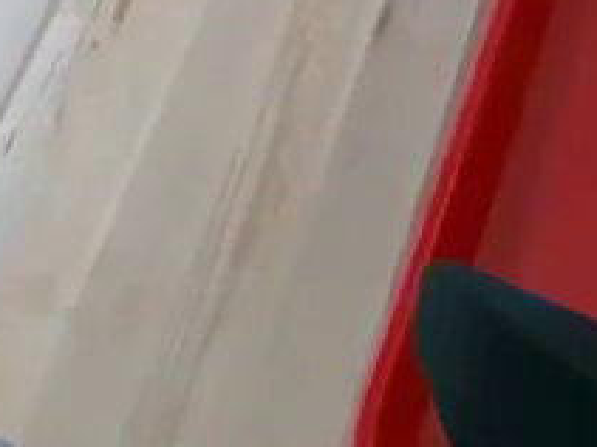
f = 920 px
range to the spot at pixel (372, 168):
44 cm.
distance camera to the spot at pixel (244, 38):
49 cm.
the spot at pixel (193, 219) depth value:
45 cm.
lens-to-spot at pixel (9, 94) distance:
49 cm.
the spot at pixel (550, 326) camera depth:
9 cm.
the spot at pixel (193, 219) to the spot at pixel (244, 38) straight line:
11 cm.
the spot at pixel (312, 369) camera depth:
41 cm.
